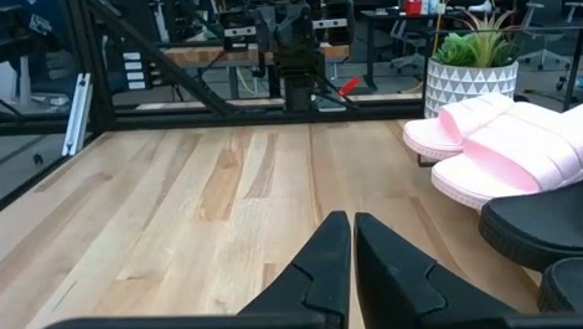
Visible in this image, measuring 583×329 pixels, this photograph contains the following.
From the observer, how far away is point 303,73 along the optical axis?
728 mm

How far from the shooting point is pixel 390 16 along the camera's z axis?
429.2cm

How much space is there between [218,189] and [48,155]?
32.3 cm

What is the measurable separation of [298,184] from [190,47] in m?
1.415

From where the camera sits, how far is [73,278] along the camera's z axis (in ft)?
1.225

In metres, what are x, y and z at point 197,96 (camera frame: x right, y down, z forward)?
(-0.164, -0.121, 0.731)

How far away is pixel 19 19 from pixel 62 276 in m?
0.582

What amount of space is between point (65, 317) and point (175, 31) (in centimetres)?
183.3

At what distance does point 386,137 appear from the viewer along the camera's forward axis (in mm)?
669

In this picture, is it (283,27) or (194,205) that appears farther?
(283,27)

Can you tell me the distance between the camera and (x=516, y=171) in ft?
1.116

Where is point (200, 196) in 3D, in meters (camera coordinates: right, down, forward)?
(-0.110, 0.039, 0.505)

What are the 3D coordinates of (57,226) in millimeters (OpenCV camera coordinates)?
(-252, 67, 457)

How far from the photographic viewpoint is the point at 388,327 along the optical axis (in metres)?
0.072

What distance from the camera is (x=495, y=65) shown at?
0.561 metres

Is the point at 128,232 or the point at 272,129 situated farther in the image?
the point at 272,129

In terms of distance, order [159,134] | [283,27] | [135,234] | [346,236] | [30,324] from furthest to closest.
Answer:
[159,134]
[283,27]
[135,234]
[30,324]
[346,236]

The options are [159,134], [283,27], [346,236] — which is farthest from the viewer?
[159,134]

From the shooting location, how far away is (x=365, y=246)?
0.087m

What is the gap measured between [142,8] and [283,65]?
75.69 inches

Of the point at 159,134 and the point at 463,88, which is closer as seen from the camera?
the point at 463,88

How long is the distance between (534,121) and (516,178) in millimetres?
70

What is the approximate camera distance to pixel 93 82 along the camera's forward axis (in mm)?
714
